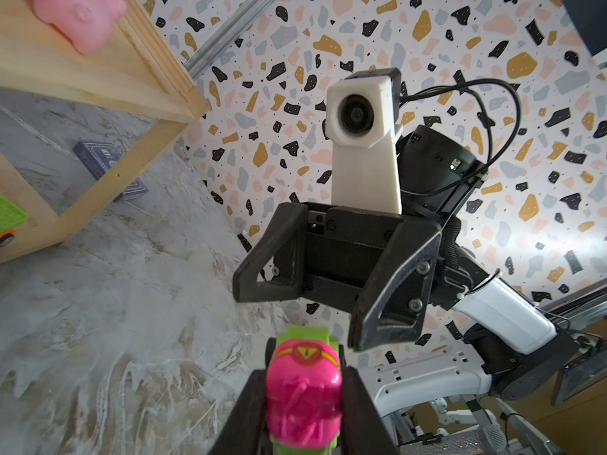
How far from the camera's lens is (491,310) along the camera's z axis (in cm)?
31.1

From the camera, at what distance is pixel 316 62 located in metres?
0.665

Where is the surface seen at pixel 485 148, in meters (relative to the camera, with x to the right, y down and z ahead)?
(0.452, -0.184, 0.644)

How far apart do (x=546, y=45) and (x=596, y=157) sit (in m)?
0.274

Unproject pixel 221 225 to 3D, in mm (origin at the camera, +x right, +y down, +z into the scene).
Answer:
(-204, -4, 638)

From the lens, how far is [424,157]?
21.6cm

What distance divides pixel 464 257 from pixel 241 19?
28.19 inches

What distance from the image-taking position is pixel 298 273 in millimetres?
184

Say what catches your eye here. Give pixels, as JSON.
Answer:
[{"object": "dark blue card box", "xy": [108, 165]}]

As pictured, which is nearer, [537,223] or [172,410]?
[172,410]

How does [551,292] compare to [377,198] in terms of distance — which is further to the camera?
[551,292]

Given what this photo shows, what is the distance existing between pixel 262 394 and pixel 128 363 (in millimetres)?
293

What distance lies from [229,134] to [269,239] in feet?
2.131

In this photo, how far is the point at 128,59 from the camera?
188 mm

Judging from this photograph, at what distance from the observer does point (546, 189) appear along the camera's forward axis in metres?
0.630

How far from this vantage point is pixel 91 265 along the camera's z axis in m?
0.304

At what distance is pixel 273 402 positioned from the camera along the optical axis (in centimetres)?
7.6

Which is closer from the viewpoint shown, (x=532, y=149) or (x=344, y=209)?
(x=344, y=209)
